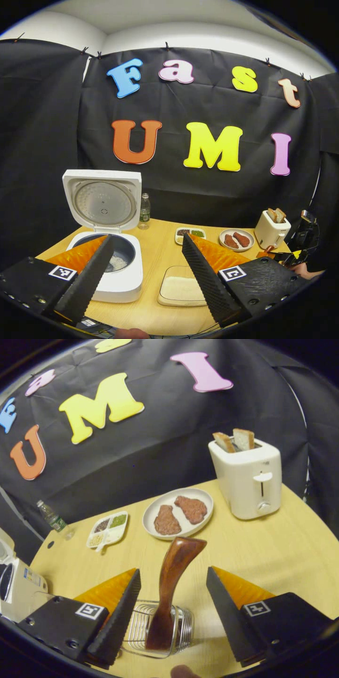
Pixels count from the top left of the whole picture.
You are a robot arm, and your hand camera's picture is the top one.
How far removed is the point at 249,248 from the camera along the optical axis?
58.7 centimetres

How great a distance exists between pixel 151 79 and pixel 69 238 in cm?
120.6

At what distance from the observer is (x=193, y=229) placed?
78.0 cm

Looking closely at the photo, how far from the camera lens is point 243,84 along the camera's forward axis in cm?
77.9

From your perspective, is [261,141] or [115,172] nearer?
[115,172]

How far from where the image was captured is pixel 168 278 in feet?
1.342

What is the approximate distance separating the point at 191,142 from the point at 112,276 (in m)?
0.847

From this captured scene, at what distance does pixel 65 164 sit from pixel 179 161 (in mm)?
773

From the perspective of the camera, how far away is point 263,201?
34.17 inches

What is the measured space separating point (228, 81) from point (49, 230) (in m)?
1.692

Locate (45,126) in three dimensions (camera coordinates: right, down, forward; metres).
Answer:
(-0.764, -0.316, 0.665)

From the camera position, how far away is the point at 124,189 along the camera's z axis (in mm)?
428

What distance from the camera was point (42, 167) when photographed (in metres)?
0.690

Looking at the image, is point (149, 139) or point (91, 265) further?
point (149, 139)

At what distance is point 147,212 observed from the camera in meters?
0.767

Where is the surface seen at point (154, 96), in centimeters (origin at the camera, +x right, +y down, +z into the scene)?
(-9.0, -55.9, 89.1)

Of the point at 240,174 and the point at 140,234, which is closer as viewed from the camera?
the point at 140,234
